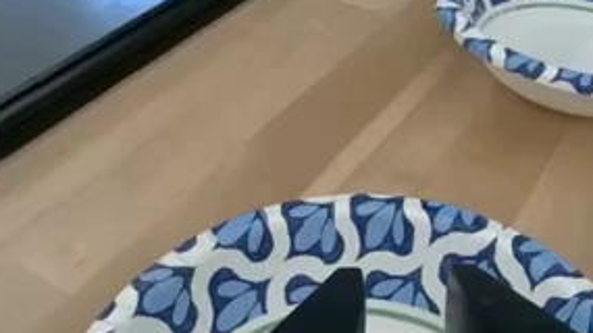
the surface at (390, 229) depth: 24.6 cm
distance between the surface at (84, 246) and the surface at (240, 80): 13.9 cm
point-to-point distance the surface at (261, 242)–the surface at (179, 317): 3.8 cm
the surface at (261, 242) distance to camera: 24.3 cm
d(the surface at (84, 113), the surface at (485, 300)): 31.5 cm
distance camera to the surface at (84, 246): 29.4 cm
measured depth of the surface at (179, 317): 22.7 cm
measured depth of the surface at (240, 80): 38.8 cm
